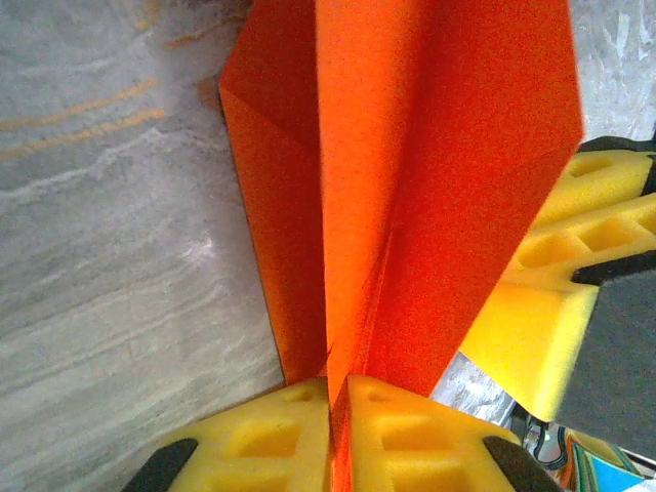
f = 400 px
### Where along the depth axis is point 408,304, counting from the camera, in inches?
3.3

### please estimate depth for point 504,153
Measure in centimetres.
6.3

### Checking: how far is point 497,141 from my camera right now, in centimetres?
6.4

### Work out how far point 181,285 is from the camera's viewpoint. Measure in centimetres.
6.3

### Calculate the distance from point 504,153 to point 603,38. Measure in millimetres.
193

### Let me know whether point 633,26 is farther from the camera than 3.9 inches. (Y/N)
Y

